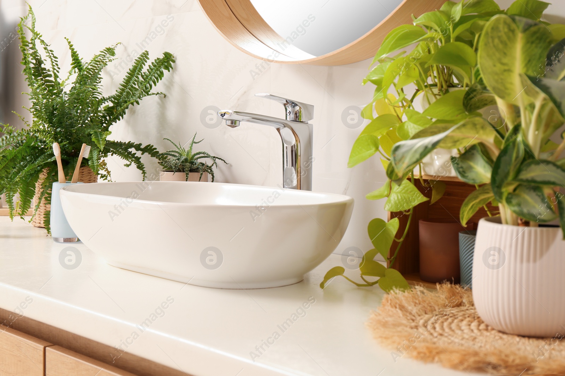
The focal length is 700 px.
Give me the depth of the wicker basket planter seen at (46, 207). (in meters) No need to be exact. 1.38 meters.
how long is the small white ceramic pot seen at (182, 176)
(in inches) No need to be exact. 4 inches.
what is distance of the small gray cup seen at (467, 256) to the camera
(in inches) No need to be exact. 39 inches.
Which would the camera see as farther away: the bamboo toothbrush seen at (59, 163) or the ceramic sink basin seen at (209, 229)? The bamboo toothbrush.
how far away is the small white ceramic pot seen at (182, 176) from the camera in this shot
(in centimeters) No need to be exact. 136 centimeters.
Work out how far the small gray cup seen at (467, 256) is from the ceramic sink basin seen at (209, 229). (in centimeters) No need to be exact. 36 centimeters.
